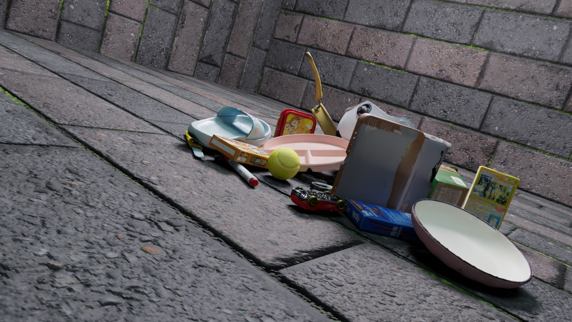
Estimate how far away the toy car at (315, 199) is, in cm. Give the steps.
Edges: (289, 196), (347, 206)
Real size across the view ≈ 9.7 cm
Size in pixels = √((347 - 289)² + (206 - 196)²) = 59 px
Focal length ≈ 410 px
Distance from the camera = focal length × real size / size in pixels = 410 × 9.7 / 59 = 67.4 cm
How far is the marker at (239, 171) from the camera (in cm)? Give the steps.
Edges: (224, 156), (255, 186)
Real size across the view ≈ 8.1 cm
Size in pixels = √((255 - 224)² + (186 - 156)²) = 43 px
Distance from the camera = focal length × real size / size in pixels = 410 × 8.1 / 43 = 77.2 cm
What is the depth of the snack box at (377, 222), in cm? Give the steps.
Edges: (344, 211), (413, 229)
Real size across the view ≈ 12.4 cm
Size in pixels = √((413 - 344)² + (229 - 211)²) = 71 px
Distance from the camera = focal length × real size / size in pixels = 410 × 12.4 / 71 = 71.6 cm
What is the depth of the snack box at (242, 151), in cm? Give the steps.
Edges: (208, 143), (267, 160)
Real size across the view ≈ 12.4 cm
Size in pixels = √((267 - 208)² + (160 - 143)²) = 61 px
Distance from the camera = focal length × real size / size in pixels = 410 × 12.4 / 61 = 83.3 cm
